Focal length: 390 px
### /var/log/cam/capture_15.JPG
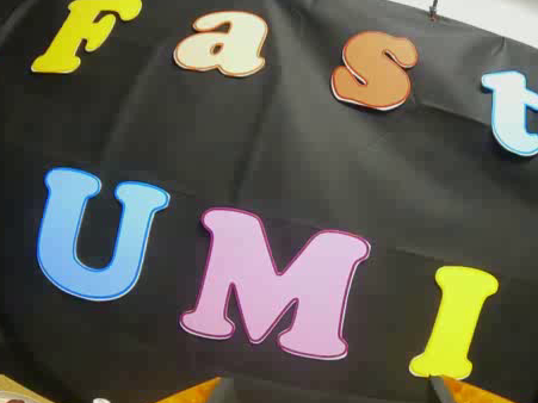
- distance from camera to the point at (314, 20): 92.1 centimeters
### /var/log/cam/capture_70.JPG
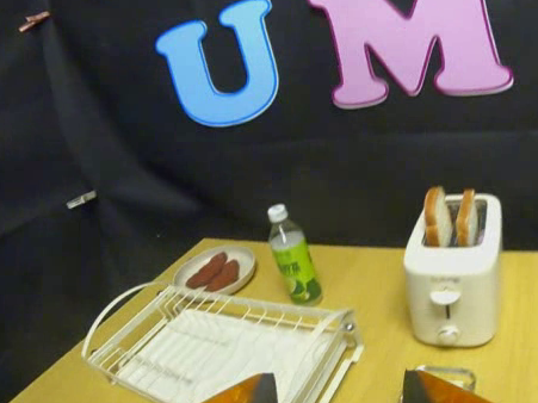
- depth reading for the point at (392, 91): 70.1 centimeters
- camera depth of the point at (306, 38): 72.9 centimeters
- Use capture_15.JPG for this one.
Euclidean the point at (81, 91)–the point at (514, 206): 114.0 centimeters
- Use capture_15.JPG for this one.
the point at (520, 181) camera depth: 81.0 centimeters
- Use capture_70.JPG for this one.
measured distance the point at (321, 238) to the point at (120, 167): 69.0 centimeters
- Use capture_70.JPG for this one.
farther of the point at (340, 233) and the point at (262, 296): the point at (340, 233)
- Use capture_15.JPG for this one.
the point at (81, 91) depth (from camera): 91.0 centimeters
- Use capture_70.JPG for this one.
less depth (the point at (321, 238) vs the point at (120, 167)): the point at (321, 238)
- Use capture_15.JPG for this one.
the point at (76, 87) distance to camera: 91.4 centimeters
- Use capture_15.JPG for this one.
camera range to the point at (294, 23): 92.4 centimeters
